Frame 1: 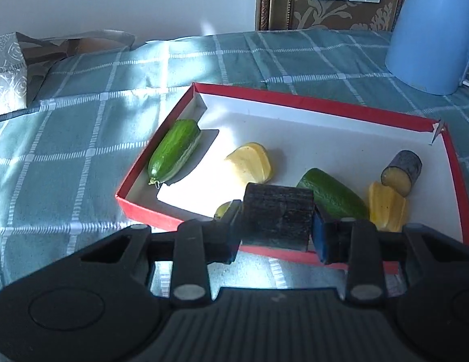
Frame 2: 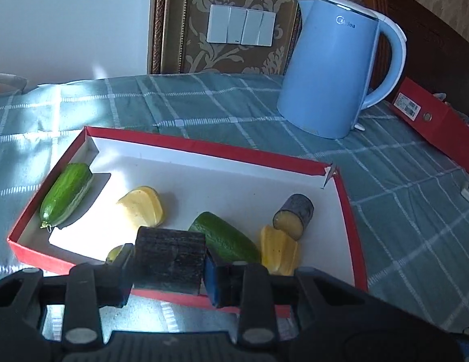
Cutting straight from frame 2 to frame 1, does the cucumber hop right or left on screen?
right

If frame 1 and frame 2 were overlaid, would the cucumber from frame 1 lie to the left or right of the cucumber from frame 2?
right

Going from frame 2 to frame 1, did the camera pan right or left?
left

